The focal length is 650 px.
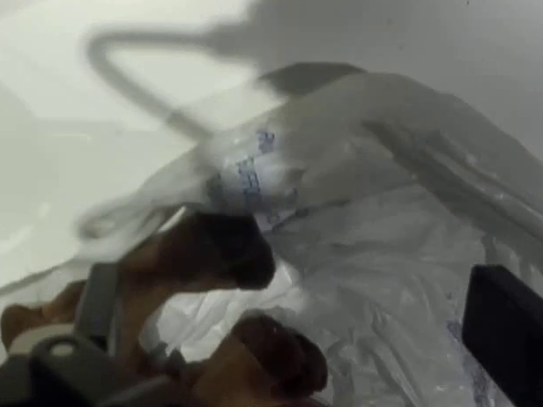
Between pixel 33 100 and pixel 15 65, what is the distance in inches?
0.67

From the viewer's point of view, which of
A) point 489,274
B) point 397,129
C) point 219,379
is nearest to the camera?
point 489,274

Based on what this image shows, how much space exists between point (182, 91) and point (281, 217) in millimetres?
72

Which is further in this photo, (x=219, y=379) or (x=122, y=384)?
(x=219, y=379)

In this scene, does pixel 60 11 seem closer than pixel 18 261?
Yes

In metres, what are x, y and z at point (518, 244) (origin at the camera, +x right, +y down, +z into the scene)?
(0.101, 0.017, 0.287)

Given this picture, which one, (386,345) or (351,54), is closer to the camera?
(351,54)

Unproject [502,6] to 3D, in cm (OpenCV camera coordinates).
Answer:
(9.0, -7.8, 27.3)

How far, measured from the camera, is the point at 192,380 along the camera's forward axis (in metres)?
0.297

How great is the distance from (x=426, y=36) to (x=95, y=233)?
169 millimetres

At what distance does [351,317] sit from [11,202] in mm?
171

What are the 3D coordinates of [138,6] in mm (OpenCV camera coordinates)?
(-55, -82, 263)

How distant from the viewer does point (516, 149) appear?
0.838 feet

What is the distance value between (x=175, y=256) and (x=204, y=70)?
0.267ft

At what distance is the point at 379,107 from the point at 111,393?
0.163m

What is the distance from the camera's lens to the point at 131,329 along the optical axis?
0.846 ft

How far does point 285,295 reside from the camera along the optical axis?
1.018 ft

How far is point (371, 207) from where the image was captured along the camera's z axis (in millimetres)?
293

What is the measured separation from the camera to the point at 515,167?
0.245 metres

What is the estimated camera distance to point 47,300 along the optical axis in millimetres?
268

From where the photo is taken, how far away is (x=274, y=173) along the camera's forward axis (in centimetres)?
23.1

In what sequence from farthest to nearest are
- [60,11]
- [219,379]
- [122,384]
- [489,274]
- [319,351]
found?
[319,351] > [219,379] > [60,11] > [489,274] > [122,384]

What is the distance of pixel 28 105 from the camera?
0.275 meters
